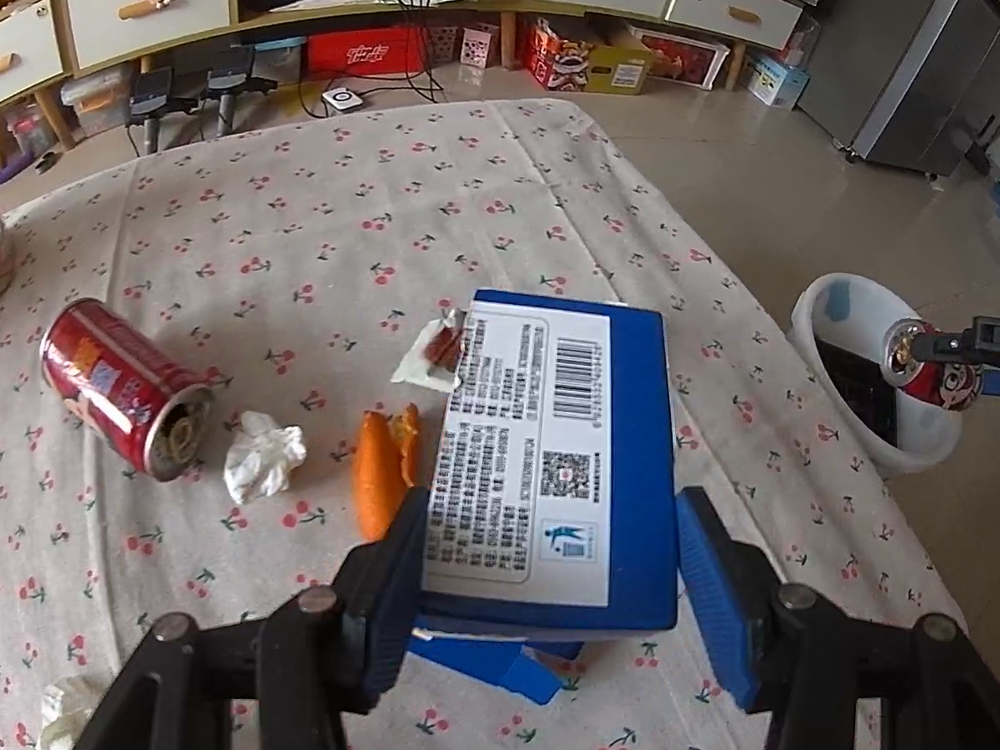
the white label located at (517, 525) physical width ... 1.5 in
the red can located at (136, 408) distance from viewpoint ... 5.9 in
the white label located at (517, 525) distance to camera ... 4.2 in
